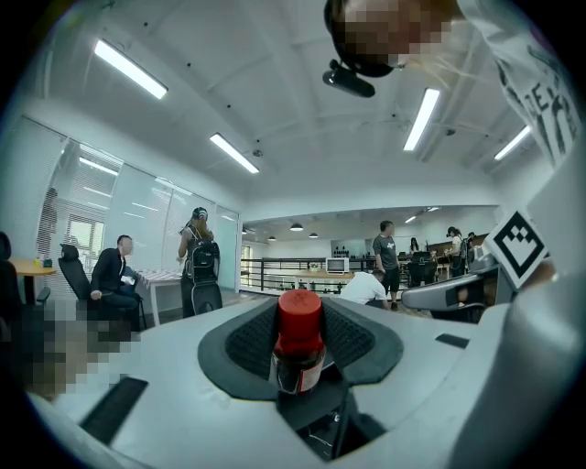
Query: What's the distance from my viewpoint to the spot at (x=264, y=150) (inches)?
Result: Estimated at 125.0in.
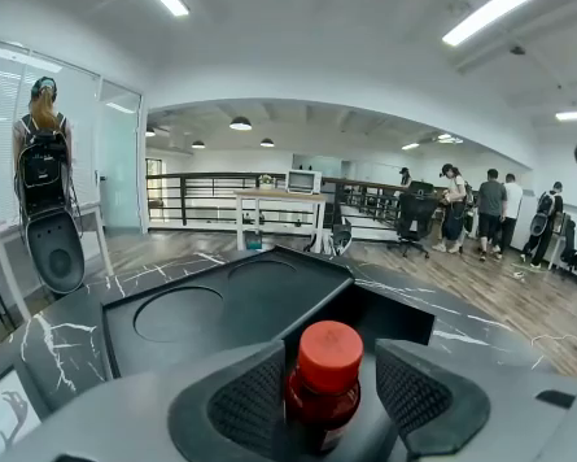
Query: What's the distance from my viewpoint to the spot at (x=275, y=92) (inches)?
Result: Estimated at 106.3in.
